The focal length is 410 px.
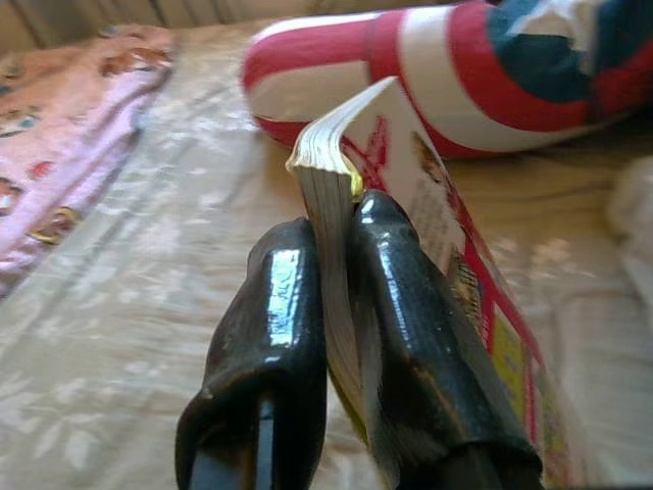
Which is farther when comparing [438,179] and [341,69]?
[341,69]

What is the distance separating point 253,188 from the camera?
67.9 cm

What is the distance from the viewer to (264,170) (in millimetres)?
707

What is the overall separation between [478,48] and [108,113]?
29.47 inches

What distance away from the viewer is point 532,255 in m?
0.487

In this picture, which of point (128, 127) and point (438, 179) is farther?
point (128, 127)

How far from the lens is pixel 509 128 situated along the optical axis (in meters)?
0.530

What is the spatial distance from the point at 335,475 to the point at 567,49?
530 mm

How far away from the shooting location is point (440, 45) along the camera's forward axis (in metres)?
0.514

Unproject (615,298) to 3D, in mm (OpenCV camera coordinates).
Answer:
(309, 60, 425)

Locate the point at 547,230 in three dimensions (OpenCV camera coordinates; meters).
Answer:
(0.282, -0.014, 0.505)

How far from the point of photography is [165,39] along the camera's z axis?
115.7 centimetres

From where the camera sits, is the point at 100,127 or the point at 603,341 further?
the point at 100,127

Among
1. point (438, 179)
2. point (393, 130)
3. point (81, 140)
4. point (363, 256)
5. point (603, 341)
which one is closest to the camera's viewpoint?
point (363, 256)

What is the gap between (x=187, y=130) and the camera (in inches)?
33.66

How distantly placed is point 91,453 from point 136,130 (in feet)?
2.139

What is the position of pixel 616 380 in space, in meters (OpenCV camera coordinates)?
(0.272, 0.127, 0.372)

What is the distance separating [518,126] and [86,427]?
62.0cm

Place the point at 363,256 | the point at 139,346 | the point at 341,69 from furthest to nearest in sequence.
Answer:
the point at 341,69 → the point at 139,346 → the point at 363,256

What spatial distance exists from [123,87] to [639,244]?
99.7 cm

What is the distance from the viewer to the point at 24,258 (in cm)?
62.2

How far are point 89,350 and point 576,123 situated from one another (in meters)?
0.681

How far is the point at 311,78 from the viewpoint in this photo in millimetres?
583
